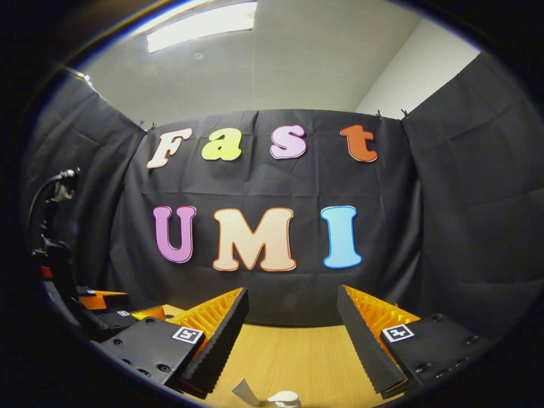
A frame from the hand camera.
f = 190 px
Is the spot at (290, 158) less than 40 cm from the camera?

no

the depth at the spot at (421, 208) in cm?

~76.3 cm

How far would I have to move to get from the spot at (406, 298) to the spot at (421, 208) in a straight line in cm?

~59.1 cm

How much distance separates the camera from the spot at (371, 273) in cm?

~70.0 cm

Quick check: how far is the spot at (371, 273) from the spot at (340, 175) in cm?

~58.0 cm

